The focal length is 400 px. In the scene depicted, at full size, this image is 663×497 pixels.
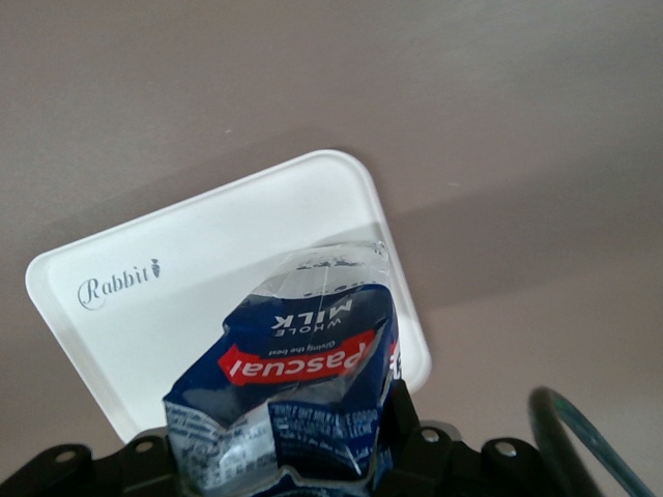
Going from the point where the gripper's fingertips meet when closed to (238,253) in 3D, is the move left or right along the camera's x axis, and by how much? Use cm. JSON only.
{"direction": "left", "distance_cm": 6.6}

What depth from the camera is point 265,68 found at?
0.285 m

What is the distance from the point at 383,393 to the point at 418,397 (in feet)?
0.899

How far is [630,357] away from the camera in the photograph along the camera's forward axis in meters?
0.339

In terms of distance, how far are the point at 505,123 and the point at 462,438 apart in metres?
0.280

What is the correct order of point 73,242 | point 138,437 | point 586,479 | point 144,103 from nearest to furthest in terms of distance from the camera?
point 586,479
point 138,437
point 144,103
point 73,242

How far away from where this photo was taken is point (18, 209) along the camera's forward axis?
326mm

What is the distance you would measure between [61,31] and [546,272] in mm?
406

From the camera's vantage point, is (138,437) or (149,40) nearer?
(138,437)

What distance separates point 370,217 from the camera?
12.09 inches

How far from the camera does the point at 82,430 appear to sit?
392 millimetres

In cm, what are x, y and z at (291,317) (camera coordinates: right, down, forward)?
(-1.6, 2.6, 15.3)

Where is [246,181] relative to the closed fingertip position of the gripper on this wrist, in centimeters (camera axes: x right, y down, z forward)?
(-5.6, -11.2, 14.2)

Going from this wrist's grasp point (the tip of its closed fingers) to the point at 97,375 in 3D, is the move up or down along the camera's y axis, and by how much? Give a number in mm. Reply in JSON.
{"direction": "down", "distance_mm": 55}

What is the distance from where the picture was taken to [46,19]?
0.926 ft

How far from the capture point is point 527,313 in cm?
33.2

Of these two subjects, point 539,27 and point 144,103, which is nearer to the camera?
point 539,27

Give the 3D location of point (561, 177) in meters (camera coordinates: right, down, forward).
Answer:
(0.169, -0.054, 0.296)

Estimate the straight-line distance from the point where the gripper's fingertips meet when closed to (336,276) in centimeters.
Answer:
5.7

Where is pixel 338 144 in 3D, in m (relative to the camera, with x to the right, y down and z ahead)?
(0.003, -0.078, 0.297)

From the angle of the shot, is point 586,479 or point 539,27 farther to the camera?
point 539,27

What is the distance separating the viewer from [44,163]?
313 mm

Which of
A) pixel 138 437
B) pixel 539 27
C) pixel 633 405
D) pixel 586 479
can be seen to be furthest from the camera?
pixel 633 405

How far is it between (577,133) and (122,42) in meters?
0.332

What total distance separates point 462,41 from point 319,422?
0.885 ft

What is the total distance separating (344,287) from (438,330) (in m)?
0.191

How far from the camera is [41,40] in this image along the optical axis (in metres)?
0.287
